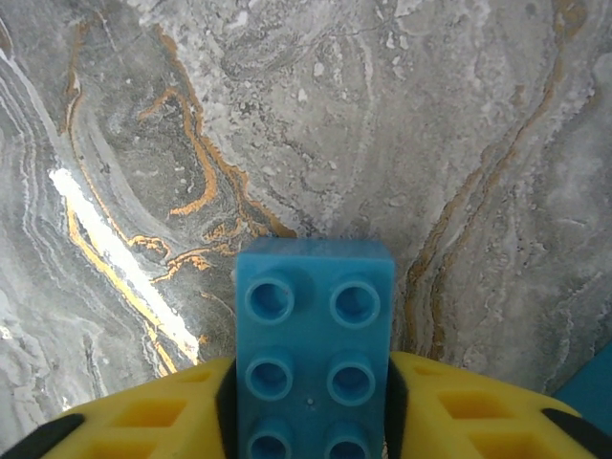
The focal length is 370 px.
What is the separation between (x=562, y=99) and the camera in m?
0.083

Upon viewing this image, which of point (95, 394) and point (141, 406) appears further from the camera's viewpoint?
point (95, 394)

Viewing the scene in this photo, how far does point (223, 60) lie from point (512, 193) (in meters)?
0.075

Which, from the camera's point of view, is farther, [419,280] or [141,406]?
[419,280]

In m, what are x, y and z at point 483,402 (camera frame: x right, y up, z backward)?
(0.033, -0.032, -0.069)

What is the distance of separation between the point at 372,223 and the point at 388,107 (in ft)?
0.089

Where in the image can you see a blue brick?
(314, 344)

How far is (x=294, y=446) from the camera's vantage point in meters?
0.079

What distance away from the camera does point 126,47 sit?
0.288 feet

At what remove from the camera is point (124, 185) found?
93 mm

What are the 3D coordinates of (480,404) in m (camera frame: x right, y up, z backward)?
(0.033, -0.033, -0.070)

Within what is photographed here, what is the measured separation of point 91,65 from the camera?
0.089 metres

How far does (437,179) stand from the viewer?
0.088m

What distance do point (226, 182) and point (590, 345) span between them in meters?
0.099

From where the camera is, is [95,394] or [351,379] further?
[95,394]

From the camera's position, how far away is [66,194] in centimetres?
9.5

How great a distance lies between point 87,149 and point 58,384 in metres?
0.066

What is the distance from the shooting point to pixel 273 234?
93 mm
